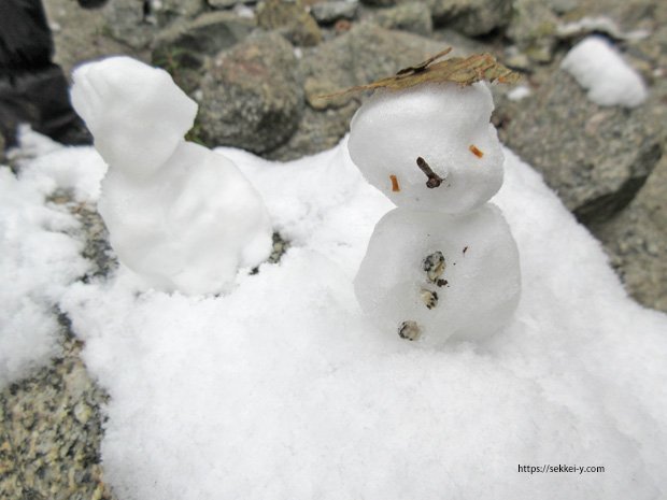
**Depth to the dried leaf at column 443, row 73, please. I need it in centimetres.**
Roughly 31.5 cm.

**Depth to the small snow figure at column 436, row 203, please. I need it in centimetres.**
Roughly 34.1 cm.

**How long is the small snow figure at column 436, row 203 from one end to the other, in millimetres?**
It measures roughly 151 mm.

